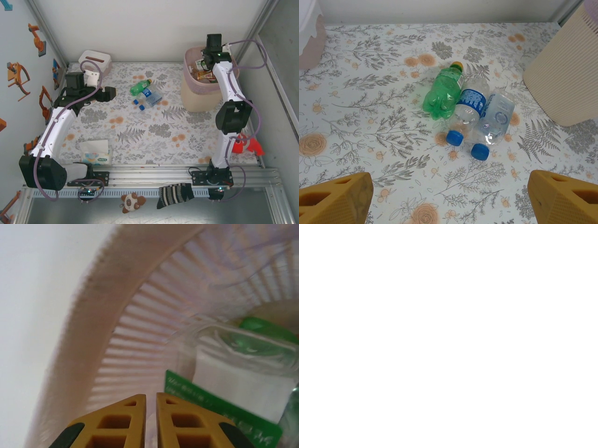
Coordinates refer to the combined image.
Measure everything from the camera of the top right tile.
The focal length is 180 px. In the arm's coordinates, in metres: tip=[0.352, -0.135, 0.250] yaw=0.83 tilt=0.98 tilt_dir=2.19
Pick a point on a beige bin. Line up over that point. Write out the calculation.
Beige bin: pixel (565, 70)
Going straight down, the gripper lands at: (408, 203)
Gap right in the picture: about 0.307 m
Gap up in the picture: about 0.256 m
Picture right, in the arm's axes = (cos(yaw), sin(yaw)) = (cos(0.83), sin(0.83)) = (0.675, 0.738)
Picture up, in the arm's axes = (-sin(yaw), cos(yaw)) = (-0.738, 0.675)
Move = gap right * picture right + gap up * picture up = 0.307 * (0.675, 0.738) + 0.256 * (-0.738, 0.675) = (0.018, 0.399) m
Goal = tip + move = (0.352, -0.135) + (0.018, 0.399) = (0.370, 0.264) m
Length of the move = sqrt(0.018^2 + 0.399^2) = 0.399 m
Lined up before the move (within 0.02 m)? 0.399 >= 0.02, so no
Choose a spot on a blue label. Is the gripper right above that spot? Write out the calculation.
Blue label: pixel (471, 99)
Going straight down, the gripper lands at: (408, 203)
Gap right in the picture: about 0.103 m
Gap up in the picture: about 0.184 m
Picture right, in the arm's axes = (cos(yaw), sin(yaw)) = (cos(0.83), sin(0.83)) = (0.675, 0.738)
Picture up, in the arm's axes = (-sin(yaw), cos(yaw)) = (-0.738, 0.675)
Move = gap right * picture right + gap up * picture up = 0.103 * (0.675, 0.738) + 0.184 * (-0.738, 0.675) = (-0.066, 0.200) m
Goal = tip + move = (0.352, -0.135) + (-0.066, 0.200) = (0.286, 0.065) m
Length of the move = sqrt((-0.066)^2 + 0.200^2) = 0.211 m
Lined up (within 0.02 m)? 0.211 >= 0.02, so no
